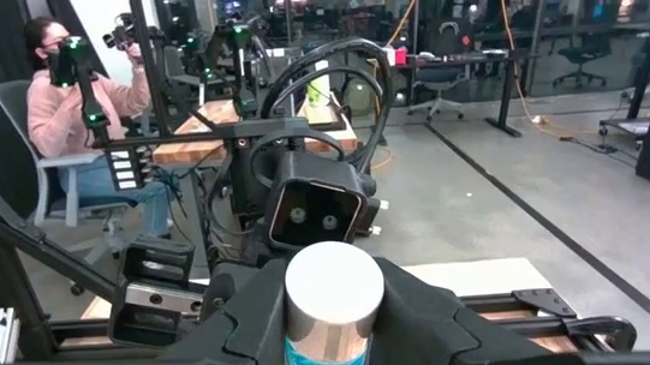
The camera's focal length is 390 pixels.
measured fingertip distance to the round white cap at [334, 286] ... 0.9 inches
